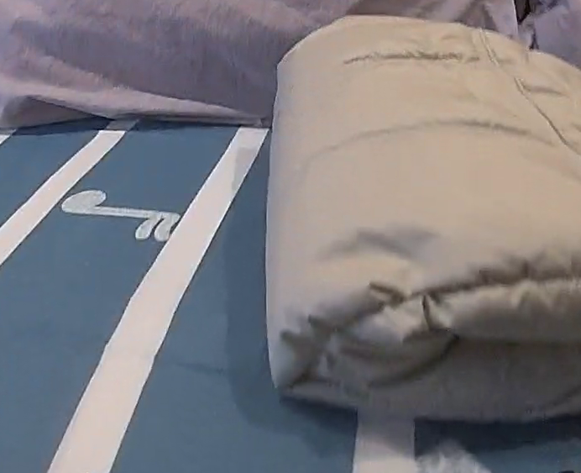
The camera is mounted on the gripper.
Tell me the distance from the viewpoint to the point at <389, 175>.
A: 215 millimeters B: 545 millimeters C: 135 millimeters D: 342 millimeters
A

Are the camera and the point at <37, 468> separated by more than 440 millimeters?
A: No B: Yes
A

What is the Euclidean distance between the point at <37, 468> and the point at <481, 153>?
A: 124 millimeters B: 240 millimeters
B

What depth does the camera see the point at <418, 384> at?
A: 214 millimeters B: 103 millimeters
A

How far is the point at <283, 123> from where the picture was taken?
A: 564 millimeters B: 300 millimeters
B

